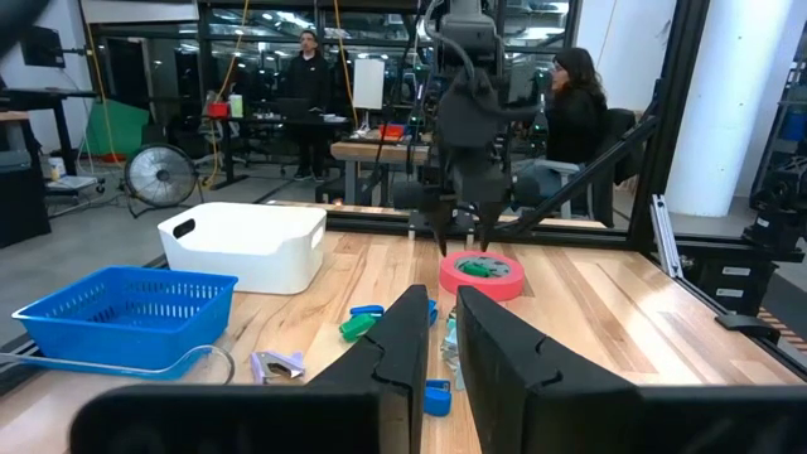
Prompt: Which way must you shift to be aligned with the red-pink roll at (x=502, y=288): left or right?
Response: right

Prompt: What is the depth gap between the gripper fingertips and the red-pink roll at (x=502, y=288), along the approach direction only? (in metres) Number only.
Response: 0.378

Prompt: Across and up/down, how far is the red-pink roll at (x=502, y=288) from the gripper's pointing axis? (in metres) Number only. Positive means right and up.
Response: [0.114, -0.196]

